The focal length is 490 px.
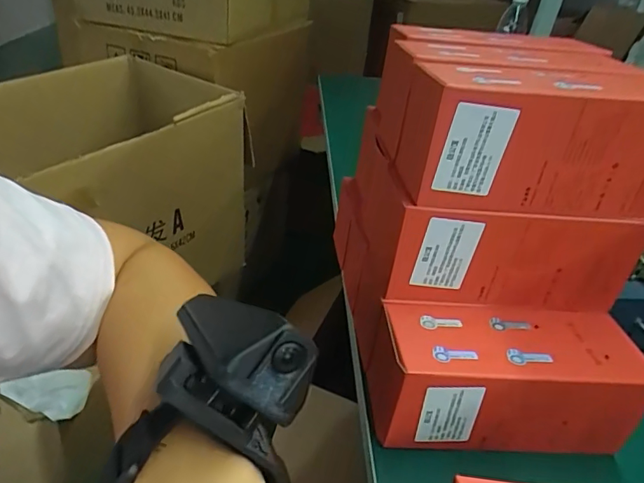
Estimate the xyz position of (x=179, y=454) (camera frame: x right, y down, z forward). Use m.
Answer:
(-0.050, 0.074, 0.166)

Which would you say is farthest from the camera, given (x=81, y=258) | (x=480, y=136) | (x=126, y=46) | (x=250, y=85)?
(x=250, y=85)

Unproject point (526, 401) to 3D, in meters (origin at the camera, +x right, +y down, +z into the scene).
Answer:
(0.144, 0.114, 0.360)

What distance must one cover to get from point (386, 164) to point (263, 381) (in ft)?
1.023

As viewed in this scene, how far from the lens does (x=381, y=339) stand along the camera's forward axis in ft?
1.657

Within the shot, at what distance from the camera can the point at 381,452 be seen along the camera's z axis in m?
0.374

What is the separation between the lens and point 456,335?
374mm

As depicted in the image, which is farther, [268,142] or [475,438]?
[268,142]

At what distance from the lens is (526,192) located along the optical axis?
35.1cm

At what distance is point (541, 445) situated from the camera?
1.276ft

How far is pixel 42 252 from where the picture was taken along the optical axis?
0.758ft

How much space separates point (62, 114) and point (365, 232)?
0.994 meters

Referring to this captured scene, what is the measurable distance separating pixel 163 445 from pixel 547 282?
0.326m

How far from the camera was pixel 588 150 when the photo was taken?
0.339 m

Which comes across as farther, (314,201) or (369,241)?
(314,201)

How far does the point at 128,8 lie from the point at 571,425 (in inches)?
43.60

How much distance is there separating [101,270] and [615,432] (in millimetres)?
378

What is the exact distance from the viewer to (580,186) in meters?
0.353

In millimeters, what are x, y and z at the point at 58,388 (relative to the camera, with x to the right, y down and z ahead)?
(-434, 242, 766)

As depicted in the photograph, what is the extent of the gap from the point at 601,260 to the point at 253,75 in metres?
1.220

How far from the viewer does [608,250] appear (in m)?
0.380

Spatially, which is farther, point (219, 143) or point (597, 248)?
point (219, 143)

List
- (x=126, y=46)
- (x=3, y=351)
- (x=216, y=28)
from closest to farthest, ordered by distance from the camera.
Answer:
(x=3, y=351) < (x=126, y=46) < (x=216, y=28)
